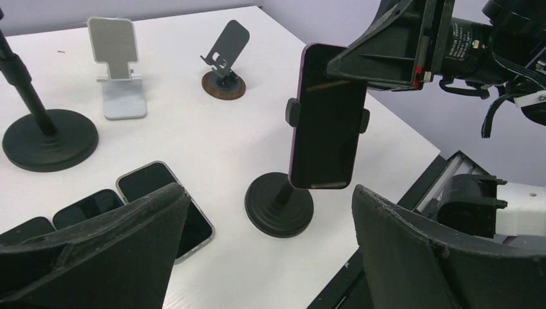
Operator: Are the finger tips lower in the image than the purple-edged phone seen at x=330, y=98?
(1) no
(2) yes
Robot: 2
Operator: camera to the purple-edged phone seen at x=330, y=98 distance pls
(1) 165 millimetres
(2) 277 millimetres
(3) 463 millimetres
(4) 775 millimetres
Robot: 2
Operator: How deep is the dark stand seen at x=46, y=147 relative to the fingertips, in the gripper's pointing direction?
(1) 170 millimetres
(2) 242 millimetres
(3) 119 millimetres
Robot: 1
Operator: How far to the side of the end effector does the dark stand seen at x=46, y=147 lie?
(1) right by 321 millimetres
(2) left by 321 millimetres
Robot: 2
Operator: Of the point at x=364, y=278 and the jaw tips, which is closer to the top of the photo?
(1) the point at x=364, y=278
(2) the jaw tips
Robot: 2
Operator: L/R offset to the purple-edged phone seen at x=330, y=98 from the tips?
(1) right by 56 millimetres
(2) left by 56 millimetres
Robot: 1
